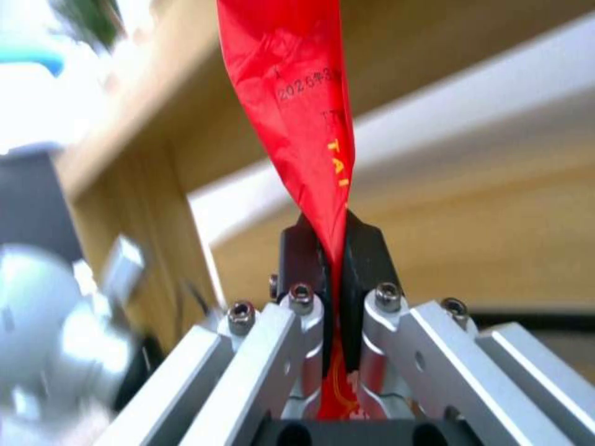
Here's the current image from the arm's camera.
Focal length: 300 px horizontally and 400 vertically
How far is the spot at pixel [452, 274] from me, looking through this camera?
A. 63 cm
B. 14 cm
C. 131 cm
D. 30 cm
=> D. 30 cm
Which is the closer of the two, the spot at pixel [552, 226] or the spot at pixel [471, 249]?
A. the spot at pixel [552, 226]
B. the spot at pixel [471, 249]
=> A. the spot at pixel [552, 226]
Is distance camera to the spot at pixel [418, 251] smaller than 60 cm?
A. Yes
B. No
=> A. Yes
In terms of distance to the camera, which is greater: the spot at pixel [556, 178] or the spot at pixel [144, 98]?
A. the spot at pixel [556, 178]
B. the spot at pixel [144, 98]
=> B. the spot at pixel [144, 98]
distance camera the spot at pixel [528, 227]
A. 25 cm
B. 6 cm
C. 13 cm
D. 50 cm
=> A. 25 cm
